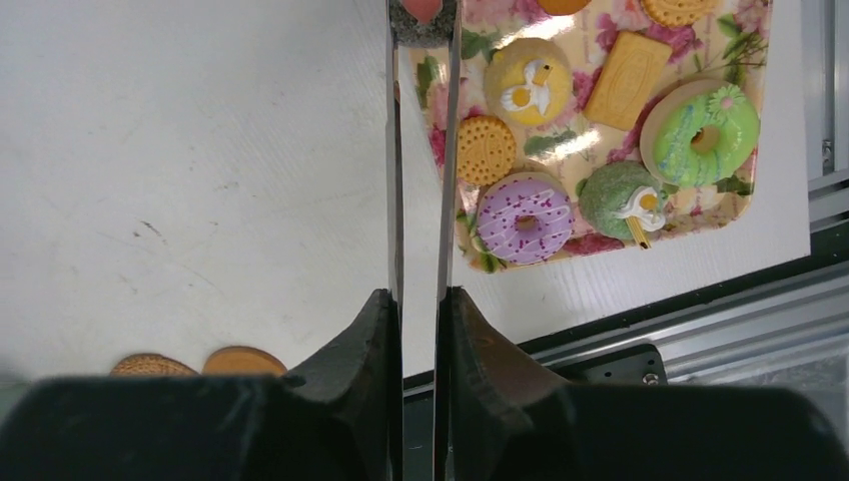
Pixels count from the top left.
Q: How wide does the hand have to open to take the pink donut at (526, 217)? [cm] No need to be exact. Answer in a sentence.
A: The span of the pink donut at (526, 217) from edge to edge is 7 cm.
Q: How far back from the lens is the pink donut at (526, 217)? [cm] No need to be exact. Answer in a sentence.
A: The range from the camera to the pink donut at (526, 217) is 31 cm.
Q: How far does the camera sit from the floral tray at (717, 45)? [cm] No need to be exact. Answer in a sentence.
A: The range from the camera to the floral tray at (717, 45) is 27 cm.
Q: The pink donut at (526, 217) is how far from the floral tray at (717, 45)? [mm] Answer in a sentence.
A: The floral tray at (717, 45) and the pink donut at (526, 217) sit about 161 mm from each other.
